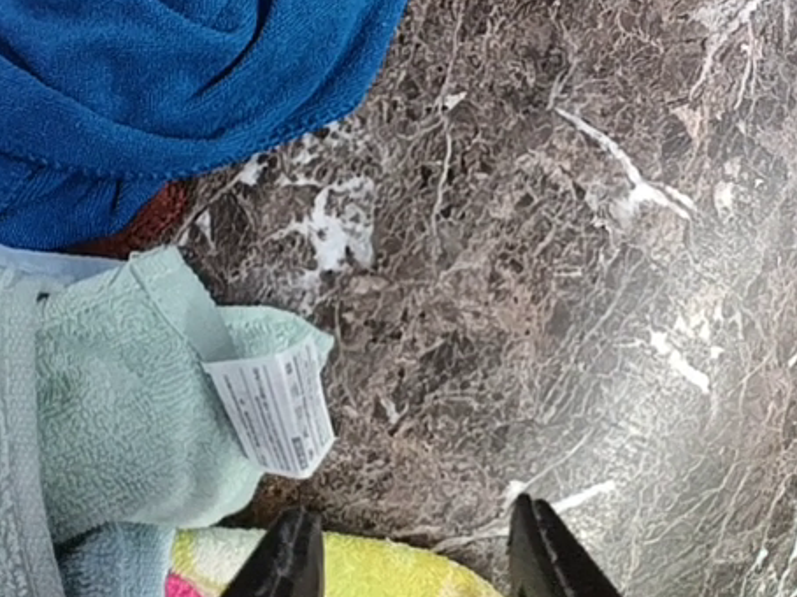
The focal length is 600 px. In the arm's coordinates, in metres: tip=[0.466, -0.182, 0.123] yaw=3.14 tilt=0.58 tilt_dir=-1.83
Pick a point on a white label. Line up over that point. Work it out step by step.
White label: at (271, 394)
Where the gripper would land: (363, 417)
Error right in the image ~ -0.026 m
Error up in the image ~ 0.019 m
Image right, in the arm's axes = (cos(yaw), sin(yaw)) = (cos(3.14), sin(3.14)) = (-1.000, 0.002)
Image up, in the arm's axes = (-sin(yaw), cos(yaw)) = (-0.002, -1.000)
Move = error right * image right + error up * image up = -0.026 * (-1.000, 0.002) + 0.019 * (-0.002, -1.000) = (0.026, -0.019) m
New position = tip + move = (0.466, -0.182) + (0.026, -0.019) = (0.492, -0.201) m
Distance to move = sqrt(0.026**2 + (-0.019)**2) = 0.032 m
Lined up before moving (within 0.02 m)? 0.032 >= 0.02, so no
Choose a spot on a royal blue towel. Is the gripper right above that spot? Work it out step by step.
Royal blue towel: at (104, 25)
Where the gripper would land: (363, 417)
Error right in the image ~ -0.082 m
Error up in the image ~ 0.120 m
Image right, in the arm's axes = (cos(yaw), sin(yaw)) = (cos(3.14), sin(3.14)) = (-1.000, 0.002)
Image up, in the arm's axes = (-sin(yaw), cos(yaw)) = (-0.002, -1.000)
Move = error right * image right + error up * image up = -0.082 * (-1.000, 0.002) + 0.120 * (-0.002, -1.000) = (0.082, -0.120) m
New position = tip + move = (0.466, -0.182) + (0.082, -0.120) = (0.548, -0.302) m
Distance to move = sqrt(0.082**2 + (-0.120)**2) = 0.145 m
Lined up (within 0.02 m)? 0.145 >= 0.02, so no
